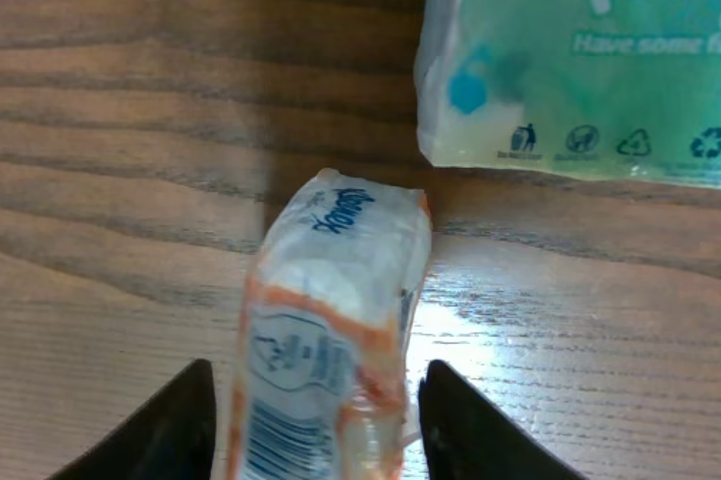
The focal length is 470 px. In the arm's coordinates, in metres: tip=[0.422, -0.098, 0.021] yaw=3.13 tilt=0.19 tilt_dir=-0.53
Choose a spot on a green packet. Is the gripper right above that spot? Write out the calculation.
Green packet: at (591, 65)
Where the gripper would land: (308, 387)
Gap right in the picture ≈ 0.039 m
Gap up in the picture ≈ 0.064 m
Picture right, in the arm's axes = (cos(yaw), sin(yaw)) = (cos(3.13), sin(3.13)) = (-1.000, 0.012)
Picture up, in the arm's axes = (-sin(yaw), cos(yaw)) = (-0.012, -1.000)
Move = gap right × picture right + gap up × picture up = 0.039 × (-1.000, 0.012) + 0.064 × (-0.012, -1.000) = (-0.040, -0.064) m
Target = tip + move = (0.422, -0.098) + (-0.040, -0.064) = (0.382, -0.162) m
Length of the move = √((-0.040)² + (-0.064)²) = 0.075 m
Lined up (within 0.02 m)? 0.075 ≥ 0.02, so no
